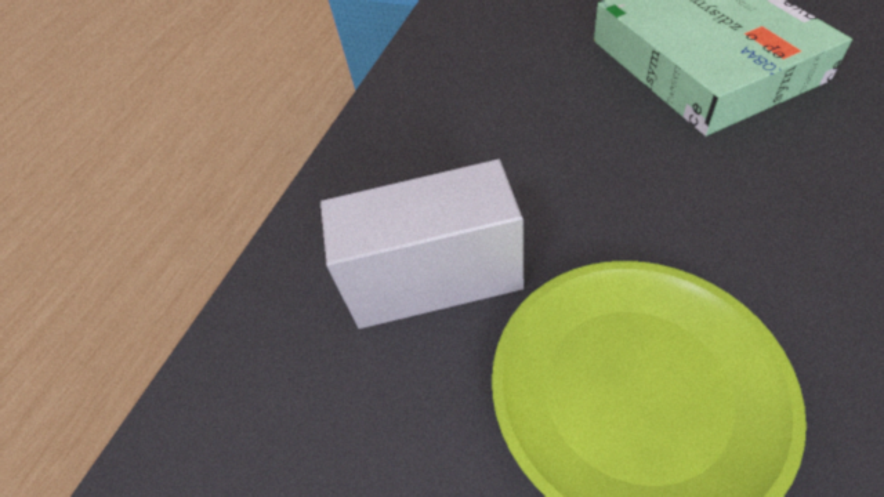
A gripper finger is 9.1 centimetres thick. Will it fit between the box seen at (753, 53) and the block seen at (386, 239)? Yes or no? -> yes
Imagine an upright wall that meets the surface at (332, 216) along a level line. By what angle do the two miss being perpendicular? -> 0 deg
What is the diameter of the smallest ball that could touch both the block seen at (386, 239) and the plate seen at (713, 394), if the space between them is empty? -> 1.0 centimetres
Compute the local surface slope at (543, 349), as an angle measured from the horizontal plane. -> 22 deg
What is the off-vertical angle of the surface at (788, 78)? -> 0 deg
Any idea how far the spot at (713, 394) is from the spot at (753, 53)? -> 21.6 centimetres
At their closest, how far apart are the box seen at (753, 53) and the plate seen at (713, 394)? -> 11.3 centimetres
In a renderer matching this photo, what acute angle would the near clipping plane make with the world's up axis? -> 53 deg
